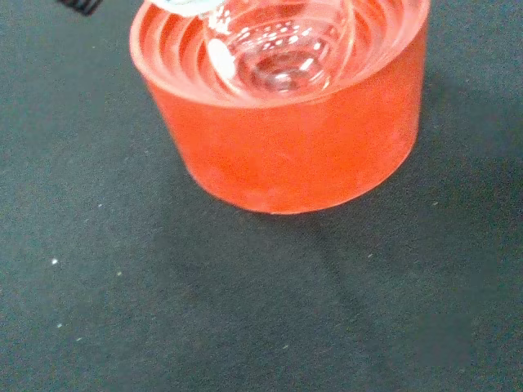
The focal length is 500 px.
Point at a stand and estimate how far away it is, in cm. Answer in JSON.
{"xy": [287, 146], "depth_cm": 14.4}
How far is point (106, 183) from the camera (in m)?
0.194
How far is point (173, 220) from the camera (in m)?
0.176
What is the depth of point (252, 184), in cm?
16.1
